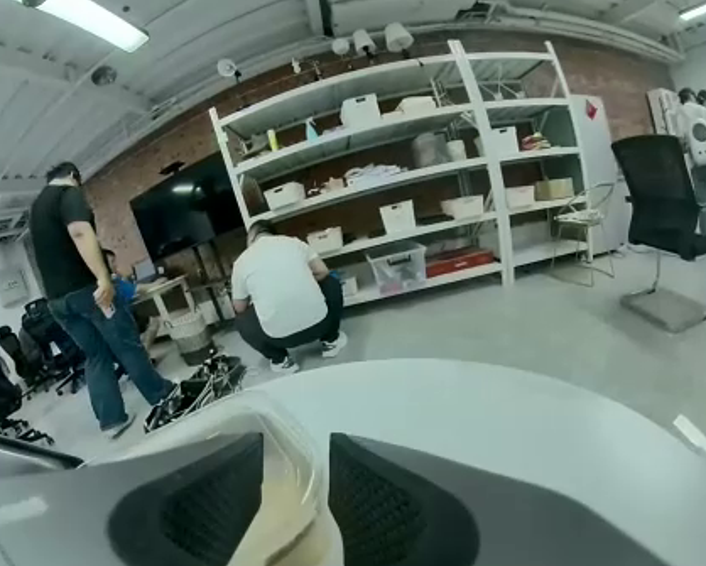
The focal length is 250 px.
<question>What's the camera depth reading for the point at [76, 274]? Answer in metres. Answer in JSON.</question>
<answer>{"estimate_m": 1.01}</answer>
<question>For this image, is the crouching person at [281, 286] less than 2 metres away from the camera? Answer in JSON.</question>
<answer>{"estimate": true}</answer>
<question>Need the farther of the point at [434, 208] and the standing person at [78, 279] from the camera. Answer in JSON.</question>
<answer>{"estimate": "point at [434, 208]"}</answer>
